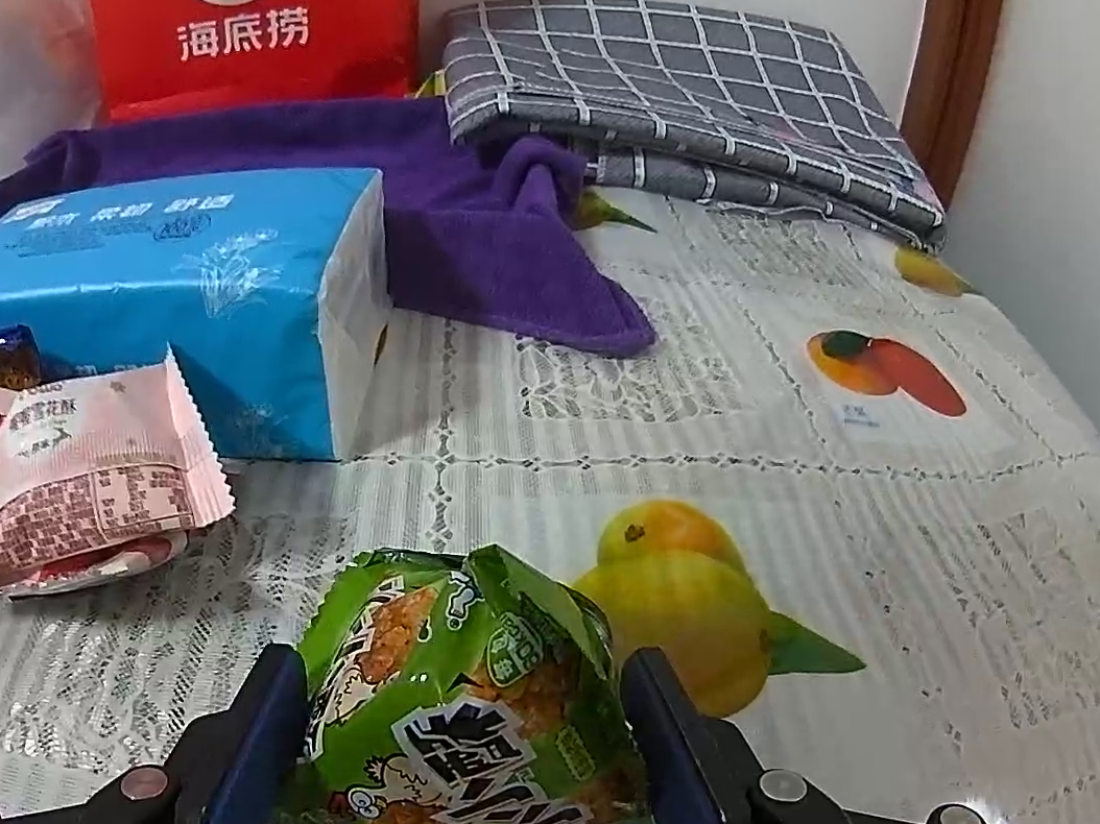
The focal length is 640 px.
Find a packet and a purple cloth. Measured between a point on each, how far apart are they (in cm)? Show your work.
Packet: at (464, 704), depth ≈ 8.6 cm
Purple cloth: at (482, 247), depth ≈ 21.6 cm
Difference in the image plane ≈ 11.7 cm
Depth difference = 21.6 - 8.6 = 13.0 cm
Distance = sqrt(difference in the image plane^2 + depth difference^2) = sqrt(11.7^2 + 13.0^2) = 17.5 cm
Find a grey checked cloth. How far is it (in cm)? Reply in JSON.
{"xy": [686, 101], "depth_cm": 32.9}
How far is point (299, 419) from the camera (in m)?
0.166
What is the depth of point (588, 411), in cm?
19.7
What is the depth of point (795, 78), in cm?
37.2
